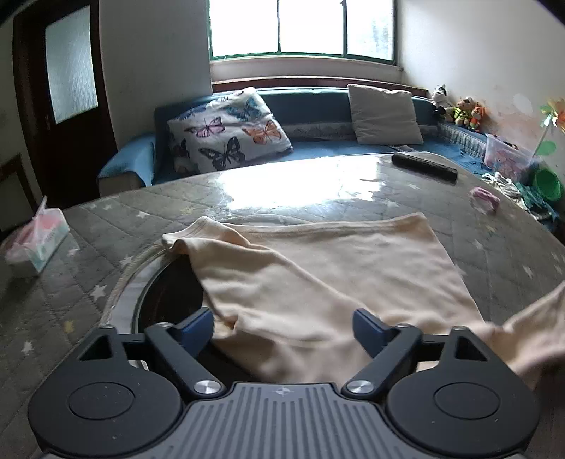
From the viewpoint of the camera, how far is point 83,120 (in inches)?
61.48

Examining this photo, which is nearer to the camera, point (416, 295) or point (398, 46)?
point (416, 295)

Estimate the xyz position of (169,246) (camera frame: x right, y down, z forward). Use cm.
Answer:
(-14.3, -0.2, 30.5)

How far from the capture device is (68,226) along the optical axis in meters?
0.374

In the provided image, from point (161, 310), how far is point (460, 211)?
468mm

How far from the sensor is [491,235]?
319 mm

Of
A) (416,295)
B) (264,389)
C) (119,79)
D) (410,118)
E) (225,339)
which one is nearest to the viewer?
(264,389)

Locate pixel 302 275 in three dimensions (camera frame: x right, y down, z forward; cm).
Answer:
(1.8, 2.8, 26.9)

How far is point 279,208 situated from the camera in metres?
0.383

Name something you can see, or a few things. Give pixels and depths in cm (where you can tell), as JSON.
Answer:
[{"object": "quilted table", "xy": [88, 268], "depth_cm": 28.4}, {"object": "tissue pack", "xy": [42, 238]}, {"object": "cream garment", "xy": [328, 279], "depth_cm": 26.6}]

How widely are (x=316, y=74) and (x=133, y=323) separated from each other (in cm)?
278.4

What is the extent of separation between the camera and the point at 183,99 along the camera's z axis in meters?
1.613

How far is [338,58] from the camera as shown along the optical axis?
2219mm

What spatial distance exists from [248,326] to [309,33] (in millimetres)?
2995

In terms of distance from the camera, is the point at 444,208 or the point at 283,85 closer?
the point at 444,208

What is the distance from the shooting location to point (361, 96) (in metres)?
1.692

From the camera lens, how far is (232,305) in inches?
9.47

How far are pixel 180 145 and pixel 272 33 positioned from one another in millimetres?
1759
